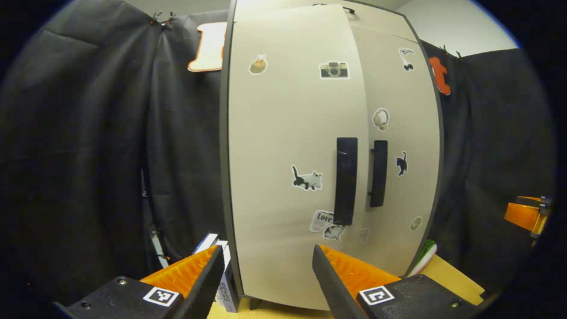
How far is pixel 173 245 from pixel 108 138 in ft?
1.924

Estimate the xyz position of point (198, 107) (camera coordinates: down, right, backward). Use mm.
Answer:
(-239, -330, -683)

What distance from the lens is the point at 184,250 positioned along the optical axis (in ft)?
2.337

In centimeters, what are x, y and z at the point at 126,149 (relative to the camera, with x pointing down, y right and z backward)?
(-4.2, -53.4, -50.1)

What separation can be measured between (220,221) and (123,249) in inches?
17.19

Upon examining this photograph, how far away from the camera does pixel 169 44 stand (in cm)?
61.7

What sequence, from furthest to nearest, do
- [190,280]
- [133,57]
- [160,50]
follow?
1. [160,50]
2. [133,57]
3. [190,280]

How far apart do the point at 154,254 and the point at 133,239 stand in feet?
0.718

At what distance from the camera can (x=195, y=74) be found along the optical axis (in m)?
0.650

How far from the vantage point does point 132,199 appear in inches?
20.40

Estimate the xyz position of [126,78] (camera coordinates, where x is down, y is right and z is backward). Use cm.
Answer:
(-33.7, -54.4, -45.1)

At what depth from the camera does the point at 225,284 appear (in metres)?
0.391

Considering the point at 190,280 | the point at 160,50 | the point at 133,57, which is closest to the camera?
the point at 190,280

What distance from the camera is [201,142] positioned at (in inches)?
27.77

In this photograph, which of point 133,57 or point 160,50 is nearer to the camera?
point 133,57

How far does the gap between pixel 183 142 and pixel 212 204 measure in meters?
0.314

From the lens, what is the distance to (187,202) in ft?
2.343

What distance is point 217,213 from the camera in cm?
74.7

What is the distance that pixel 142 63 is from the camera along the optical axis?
0.515m

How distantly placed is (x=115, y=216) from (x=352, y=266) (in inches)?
26.59

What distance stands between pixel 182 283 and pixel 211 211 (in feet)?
2.420

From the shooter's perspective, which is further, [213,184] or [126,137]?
[213,184]

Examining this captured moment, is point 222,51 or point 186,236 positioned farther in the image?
point 186,236
